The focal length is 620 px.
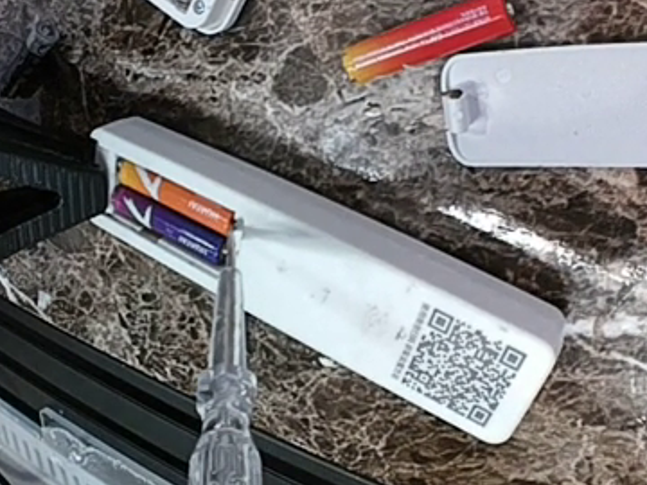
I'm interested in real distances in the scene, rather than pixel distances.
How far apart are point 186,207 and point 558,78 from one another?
4.17 inches

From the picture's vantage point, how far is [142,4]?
0.18 meters

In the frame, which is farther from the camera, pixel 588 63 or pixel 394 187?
pixel 394 187

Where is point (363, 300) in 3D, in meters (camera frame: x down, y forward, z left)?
(0.014, 0.154, -0.010)

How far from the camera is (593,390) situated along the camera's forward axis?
15.5 centimetres

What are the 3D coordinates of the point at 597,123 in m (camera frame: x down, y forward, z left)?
(-0.027, 0.131, -0.064)

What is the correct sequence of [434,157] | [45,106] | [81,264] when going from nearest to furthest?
[434,157]
[45,106]
[81,264]

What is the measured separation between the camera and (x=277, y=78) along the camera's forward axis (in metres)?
0.17

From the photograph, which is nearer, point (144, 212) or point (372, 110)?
point (372, 110)

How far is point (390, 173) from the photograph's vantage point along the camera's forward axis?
162 millimetres

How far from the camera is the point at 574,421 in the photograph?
0.528ft

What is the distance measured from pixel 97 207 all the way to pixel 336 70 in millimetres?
85

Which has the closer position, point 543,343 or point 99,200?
point 543,343

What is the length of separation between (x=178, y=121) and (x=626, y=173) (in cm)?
13.1

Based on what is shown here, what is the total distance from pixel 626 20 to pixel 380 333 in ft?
0.31

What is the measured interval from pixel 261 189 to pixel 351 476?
109mm

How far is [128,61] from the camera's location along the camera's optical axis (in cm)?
18.9

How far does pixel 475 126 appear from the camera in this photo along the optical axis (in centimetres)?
14.5

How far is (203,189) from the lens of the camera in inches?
6.56

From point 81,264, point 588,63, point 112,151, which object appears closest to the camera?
point 588,63

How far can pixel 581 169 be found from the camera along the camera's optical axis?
139mm

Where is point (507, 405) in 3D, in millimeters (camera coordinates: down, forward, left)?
(39, 144, -46)
